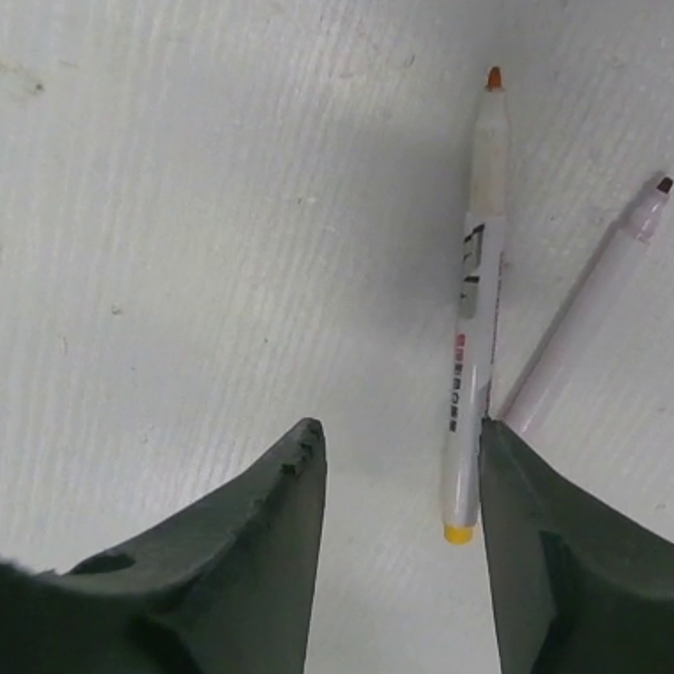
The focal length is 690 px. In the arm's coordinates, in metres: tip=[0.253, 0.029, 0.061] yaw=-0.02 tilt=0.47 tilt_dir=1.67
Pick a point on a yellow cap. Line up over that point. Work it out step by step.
Yellow cap: pixel (455, 533)
Spot straight below the gripper: (414, 349)
Error right in the picture ≈ 0.012 m
Error up in the picture ≈ -0.061 m
Picture right, in the arm's axes = (cos(yaw), sin(yaw)) = (cos(-0.02), sin(-0.02)) = (1.000, -0.020)
Picture up, in the arm's axes = (-sin(yaw), cos(yaw)) = (0.020, 1.000)
Move = error right * picture right + error up * picture up = 0.012 * (1.000, -0.020) + (-0.061) * (0.020, 1.000) = (0.011, -0.061) m
Target = tip + move = (0.253, 0.029) + (0.011, -0.061) = (0.264, -0.032) m
Length of the move = sqrt(0.011^2 + (-0.061)^2) = 0.062 m
Lined up before the move (within 0.02 m)? 0.062 >= 0.02, so no
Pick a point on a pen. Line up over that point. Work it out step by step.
Pen: pixel (483, 239)
Spot straight below the gripper: (414, 349)
Error right in the picture ≈ 0.017 m
Error up in the picture ≈ 0.031 m
Picture right, in the arm's axes = (cos(yaw), sin(yaw)) = (cos(-0.02), sin(-0.02)) = (1.000, -0.020)
Picture up, in the arm's axes = (-sin(yaw), cos(yaw)) = (0.020, 1.000)
Move = error right * picture right + error up * picture up = 0.017 * (1.000, -0.020) + 0.031 * (0.020, 1.000) = (0.018, 0.031) m
Target = tip + move = (0.253, 0.029) + (0.018, 0.031) = (0.271, 0.060) m
Length of the move = sqrt(0.018^2 + 0.031^2) = 0.036 m
Lined up before the move (within 0.02 m)? 0.036 >= 0.02, so no
